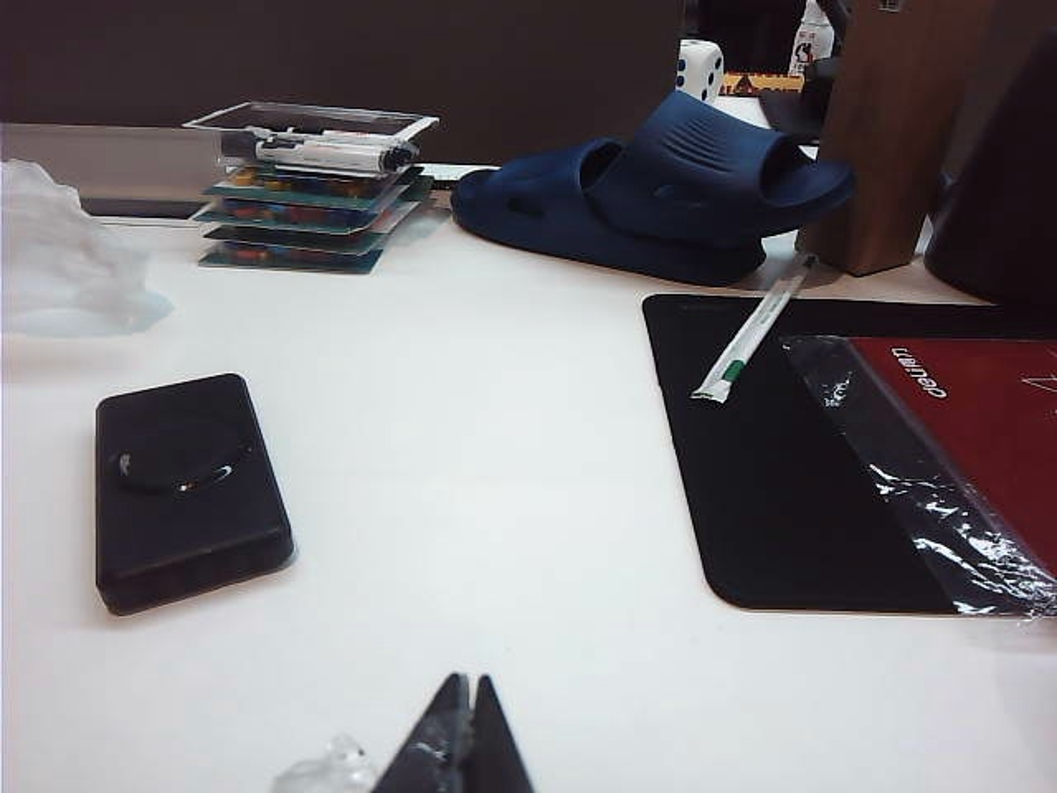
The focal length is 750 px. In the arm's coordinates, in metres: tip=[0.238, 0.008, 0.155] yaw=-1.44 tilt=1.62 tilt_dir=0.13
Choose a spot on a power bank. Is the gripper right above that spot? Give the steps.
Power bank: at (187, 486)
Spot straight below the gripper: below the image
Offset right in the image ~ -0.138 m
Offset up in the image ~ 0.190 m
Image right, in the arm's axes = (cos(yaw), sin(yaw)) = (cos(-1.44), sin(-1.44)) = (0.130, -0.991)
Image up, in the arm's axes = (-sin(yaw), cos(yaw)) = (0.991, 0.130)
Move = offset right * image right + offset up * image up = -0.138 * (0.130, -0.991) + 0.190 * (0.991, 0.130) = (0.170, 0.161) m
Goal = tip + move = (0.238, 0.008) + (0.170, 0.161) = (0.408, 0.169) m
Length of the move = sqrt(0.170**2 + 0.161**2) = 0.234 m
Lined up (within 0.02 m)? 0.234 >= 0.02, so no
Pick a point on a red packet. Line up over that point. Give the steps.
Red packet: at (966, 398)
Spot straight below the gripper: below the image
Offset right in the image ~ 0.244 m
Offset up in the image ~ 0.303 m
Image right, in the arm's axes = (cos(yaw), sin(yaw)) = (cos(-1.44), sin(-1.44)) = (0.130, -0.991)
Image up, in the arm's axes = (-sin(yaw), cos(yaw)) = (0.991, 0.130)
Move = offset right * image right + offset up * image up = 0.244 * (0.130, -0.991) + 0.303 * (0.991, 0.130) = (0.332, -0.202) m
Goal = tip + move = (0.238, 0.008) + (0.332, -0.202) = (0.570, -0.194) m
Length of the move = sqrt(0.332**2 + (-0.202)**2) = 0.389 m
Lined up before moving (within 0.02 m)? 0.389 >= 0.02, so no
